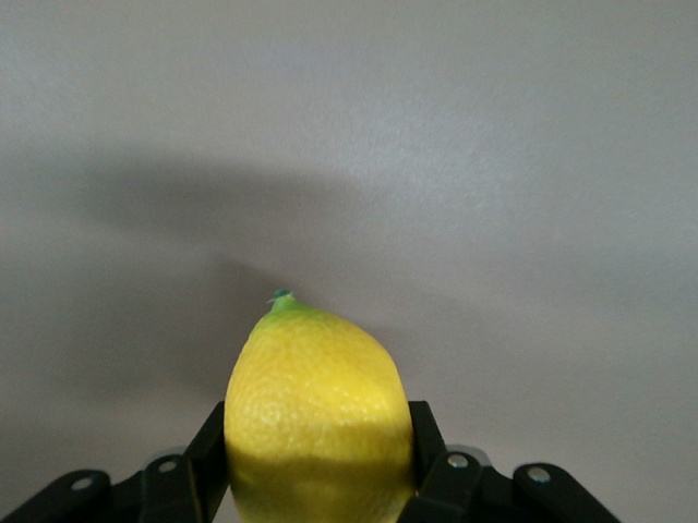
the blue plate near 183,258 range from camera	Not in view
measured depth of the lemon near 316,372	118 mm
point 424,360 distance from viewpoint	233 mm
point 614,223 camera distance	225 mm
